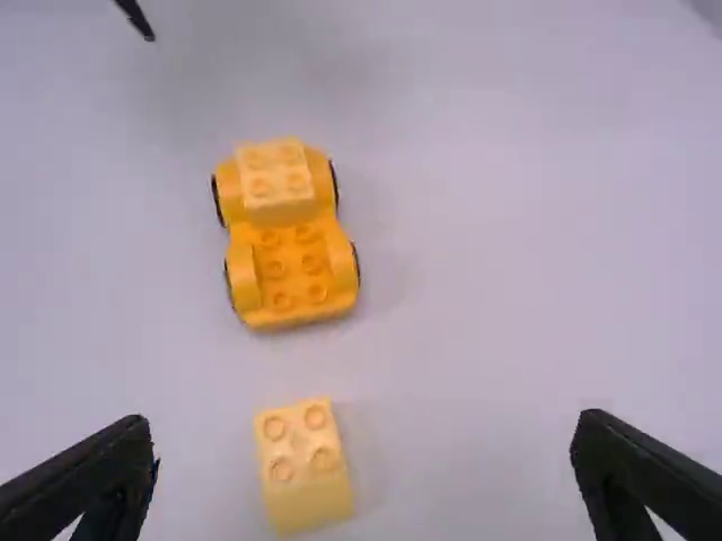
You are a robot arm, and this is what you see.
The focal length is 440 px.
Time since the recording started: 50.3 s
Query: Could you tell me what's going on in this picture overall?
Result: A yellow-orange toy car built from chunky bricks sits on a pale, plain surface, with a pale yellow brick on one end of it. Another pale yellow brick lies separately below it. Dark gripper fingers show at the two lower corners, and a small part of something dark pokes in at the top left.
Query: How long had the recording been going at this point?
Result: It had been going for 50.3 seconds.
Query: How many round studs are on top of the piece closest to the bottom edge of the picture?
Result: It has four round studs on top.
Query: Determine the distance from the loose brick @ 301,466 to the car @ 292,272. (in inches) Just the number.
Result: 3.2
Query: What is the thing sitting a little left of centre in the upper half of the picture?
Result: It is a yellow-orange toy car with a pale yellow brick on it.
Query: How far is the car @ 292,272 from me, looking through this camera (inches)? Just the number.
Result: 7.8
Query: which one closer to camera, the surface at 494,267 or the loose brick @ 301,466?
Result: loose brick @ 301,466
